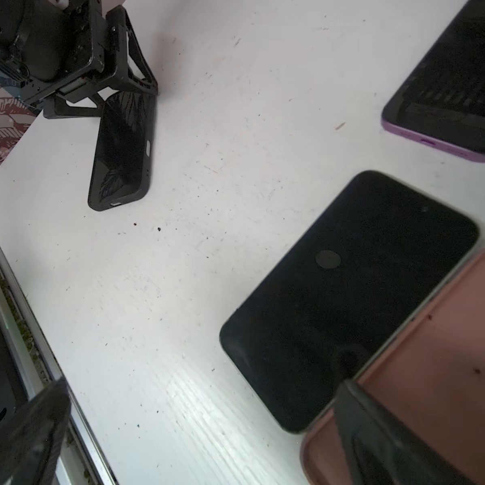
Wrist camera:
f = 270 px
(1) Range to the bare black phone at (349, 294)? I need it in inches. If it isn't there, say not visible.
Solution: Approx. 6.2 inches
